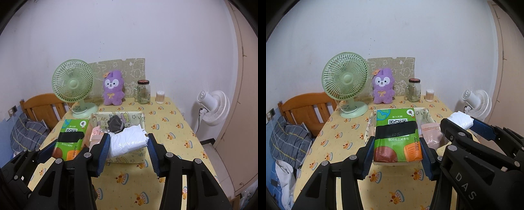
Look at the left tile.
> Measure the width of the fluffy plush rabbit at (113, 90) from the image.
5 inches
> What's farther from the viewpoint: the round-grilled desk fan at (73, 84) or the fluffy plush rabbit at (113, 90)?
That's the fluffy plush rabbit.
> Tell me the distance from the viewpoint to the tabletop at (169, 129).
Somewhere near 16 inches.
